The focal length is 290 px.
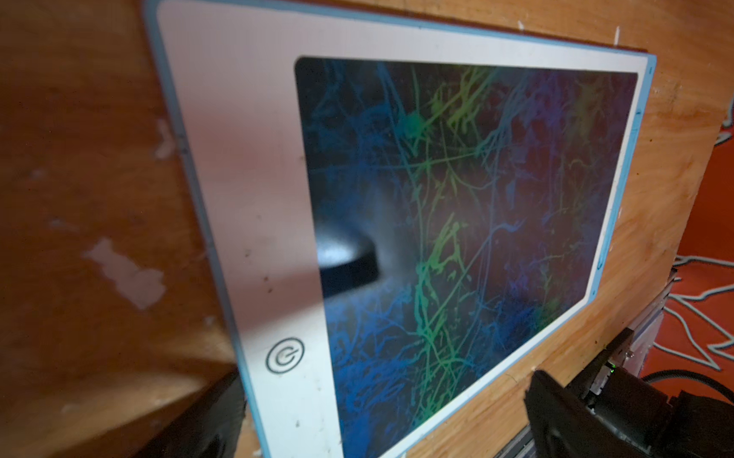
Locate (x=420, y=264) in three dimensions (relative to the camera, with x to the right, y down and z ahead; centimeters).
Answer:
(2.4, 1.5, 12.3)

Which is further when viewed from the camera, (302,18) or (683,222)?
(683,222)

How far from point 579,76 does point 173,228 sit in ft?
0.634

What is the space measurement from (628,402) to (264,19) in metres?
0.474

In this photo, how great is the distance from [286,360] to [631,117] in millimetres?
264

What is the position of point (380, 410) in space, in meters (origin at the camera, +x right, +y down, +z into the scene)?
(0.007, 0.082, 0.139)

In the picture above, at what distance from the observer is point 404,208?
109mm

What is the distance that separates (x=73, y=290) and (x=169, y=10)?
6.2cm

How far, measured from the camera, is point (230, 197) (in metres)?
0.079

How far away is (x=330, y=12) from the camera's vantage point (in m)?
0.077

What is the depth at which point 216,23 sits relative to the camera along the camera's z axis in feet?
0.220

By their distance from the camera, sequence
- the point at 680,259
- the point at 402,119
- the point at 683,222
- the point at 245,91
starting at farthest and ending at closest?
the point at 680,259, the point at 683,222, the point at 402,119, the point at 245,91

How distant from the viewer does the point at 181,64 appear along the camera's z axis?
0.066m

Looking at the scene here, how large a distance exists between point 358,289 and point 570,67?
0.149 m

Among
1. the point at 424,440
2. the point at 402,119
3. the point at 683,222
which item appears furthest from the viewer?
the point at 683,222

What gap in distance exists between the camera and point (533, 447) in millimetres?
304

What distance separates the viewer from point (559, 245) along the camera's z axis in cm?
19.0

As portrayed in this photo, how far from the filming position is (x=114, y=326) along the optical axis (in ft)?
0.248

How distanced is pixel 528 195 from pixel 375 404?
127 mm

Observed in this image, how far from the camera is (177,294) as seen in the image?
80 millimetres

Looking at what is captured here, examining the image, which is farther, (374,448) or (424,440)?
(424,440)

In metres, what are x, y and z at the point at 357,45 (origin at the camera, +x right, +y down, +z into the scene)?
(-0.003, -0.050, 0.083)

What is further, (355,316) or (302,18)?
(355,316)
